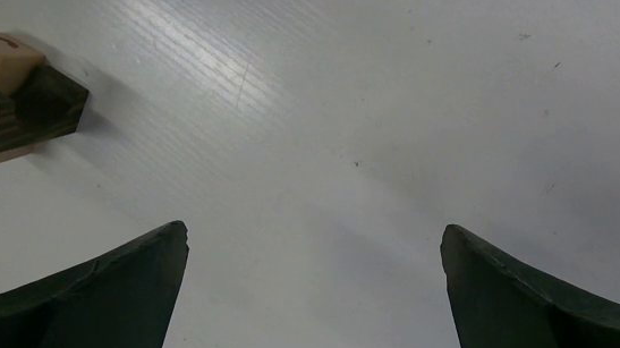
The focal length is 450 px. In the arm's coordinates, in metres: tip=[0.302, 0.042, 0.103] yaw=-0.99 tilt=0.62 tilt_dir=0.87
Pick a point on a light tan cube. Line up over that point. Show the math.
Light tan cube: at (3, 61)
Spot straight below the gripper: (355, 164)
Gap right in the image ≈ -0.184 m
Gap up in the image ≈ 0.054 m
Image right, in the arm's axes = (cos(yaw), sin(yaw)) = (cos(-0.99), sin(-0.99)) = (0.549, -0.836)
Image up, in the arm's axes = (-sin(yaw), cos(yaw)) = (0.836, 0.549)
Move = gap right × image right + gap up × image up = -0.184 × (0.549, -0.836) + 0.054 × (0.836, 0.549) = (-0.056, 0.183) m
Goal = tip + move = (0.302, 0.042) + (-0.056, 0.183) = (0.246, 0.225) m
Length of the move = √((-0.056)² + 0.183²) = 0.191 m
Already lined up (within 0.02 m)? 0.191 ≥ 0.02, so no
